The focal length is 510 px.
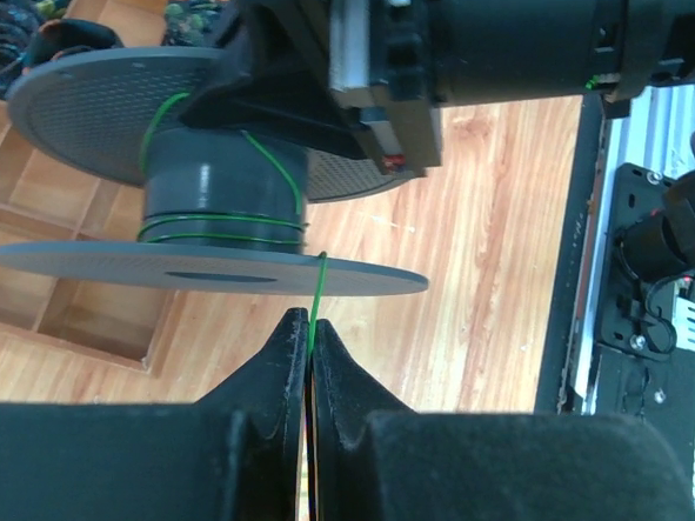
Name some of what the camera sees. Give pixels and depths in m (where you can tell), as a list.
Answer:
- cable (320, 281)
- grey core (209, 179): 0.208 m

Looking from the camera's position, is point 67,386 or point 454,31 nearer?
point 454,31

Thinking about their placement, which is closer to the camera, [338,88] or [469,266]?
[338,88]

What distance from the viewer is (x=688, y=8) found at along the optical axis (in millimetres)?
107

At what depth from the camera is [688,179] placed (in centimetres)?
41.0

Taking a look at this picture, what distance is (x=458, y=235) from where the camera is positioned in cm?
49.4

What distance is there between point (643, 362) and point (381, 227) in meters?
0.274

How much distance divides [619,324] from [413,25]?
0.478m

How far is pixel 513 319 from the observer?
479mm

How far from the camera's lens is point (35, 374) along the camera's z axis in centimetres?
38.1

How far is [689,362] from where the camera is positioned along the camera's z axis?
499 mm

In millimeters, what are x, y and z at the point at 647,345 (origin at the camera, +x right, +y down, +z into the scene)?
(277, 79, 488)

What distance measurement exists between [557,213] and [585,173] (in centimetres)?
6.9

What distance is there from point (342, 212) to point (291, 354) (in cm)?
37.6

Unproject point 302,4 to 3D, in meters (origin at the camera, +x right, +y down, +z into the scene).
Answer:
(-0.009, -0.049, 0.095)

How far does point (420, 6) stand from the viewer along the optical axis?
97 millimetres

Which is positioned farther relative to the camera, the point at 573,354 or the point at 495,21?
the point at 573,354

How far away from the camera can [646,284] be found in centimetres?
49.9
